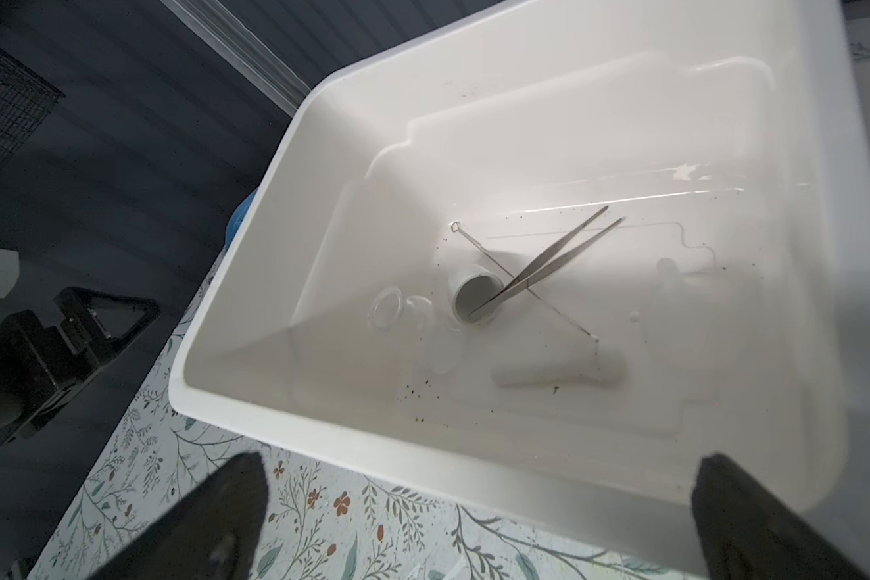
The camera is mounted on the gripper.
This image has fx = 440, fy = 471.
The small white mortar at (478, 296) sideways from the fingers: how far? -> 0.002 meters to the right
How should I move, left or right, to get my gripper in line with the white pestle at (555, 372)? -> right
Depth of the white pestle at (555, 372) from the viewer? -> 0.319 meters
Check the distance from my fingertips to the metal tweezers at (550, 264). -> 0.276 meters
What forward advance puts the fingertips level with the small white mortar at (478, 296)? -> 0.230 meters
